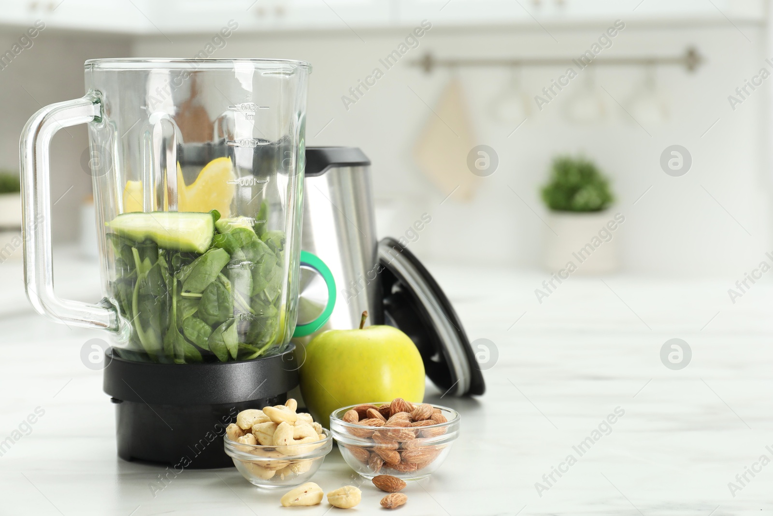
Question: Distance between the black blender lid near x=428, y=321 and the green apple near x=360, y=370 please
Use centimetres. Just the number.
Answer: 10.0

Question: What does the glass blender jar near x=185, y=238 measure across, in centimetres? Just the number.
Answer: 16.1

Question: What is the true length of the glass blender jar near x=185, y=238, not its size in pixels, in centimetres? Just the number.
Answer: 24.0

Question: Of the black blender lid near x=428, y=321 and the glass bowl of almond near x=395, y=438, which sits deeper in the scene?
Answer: black blender lid

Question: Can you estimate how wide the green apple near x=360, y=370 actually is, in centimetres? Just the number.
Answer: 7.9

